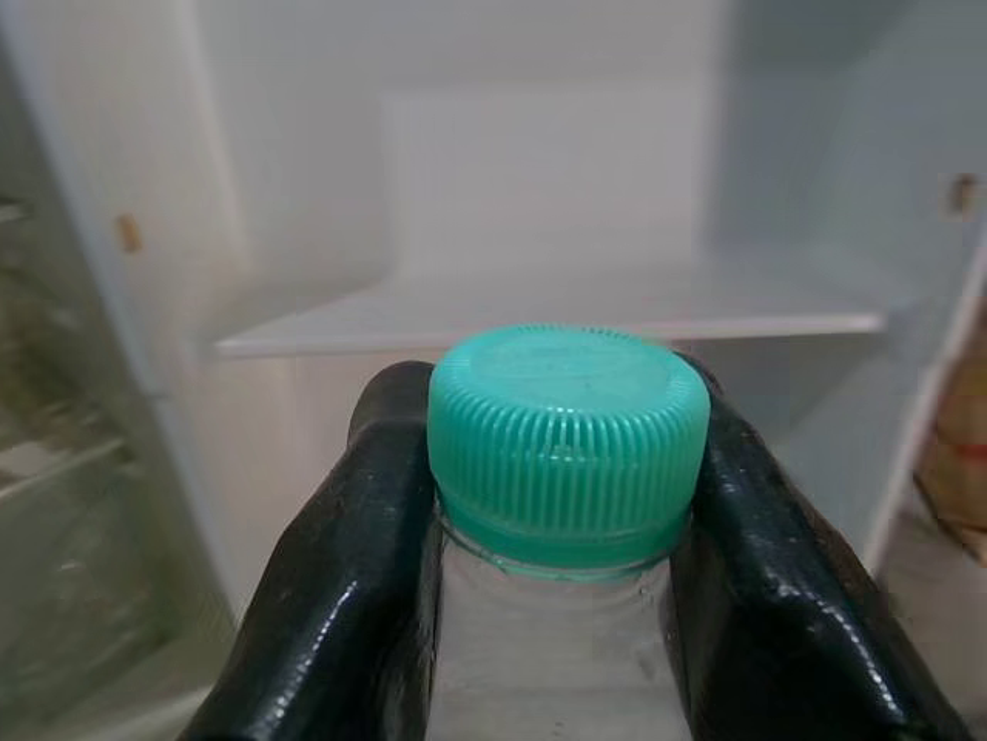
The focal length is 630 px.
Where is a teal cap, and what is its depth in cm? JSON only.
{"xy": [565, 439], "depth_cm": 5.8}
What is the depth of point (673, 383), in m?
0.066
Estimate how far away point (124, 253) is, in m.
0.250
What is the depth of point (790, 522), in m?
0.060
